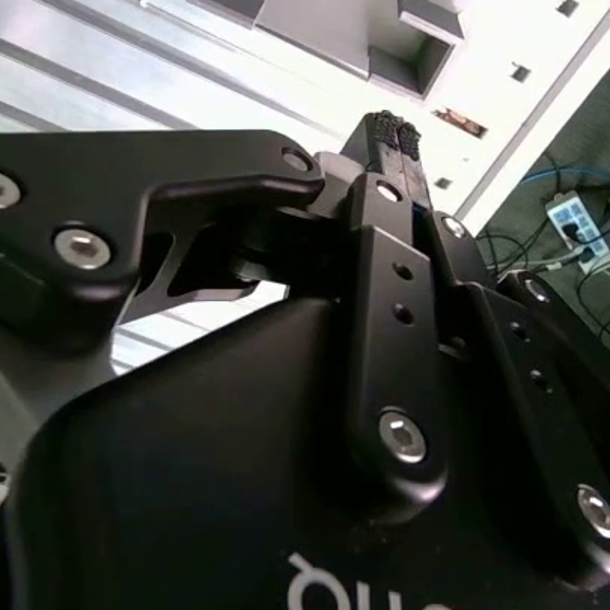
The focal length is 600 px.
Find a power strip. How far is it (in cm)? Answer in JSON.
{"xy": [567, 211], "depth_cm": 133.0}
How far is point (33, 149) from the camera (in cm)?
8.5
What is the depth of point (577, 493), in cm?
7.8
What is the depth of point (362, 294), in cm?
9.3
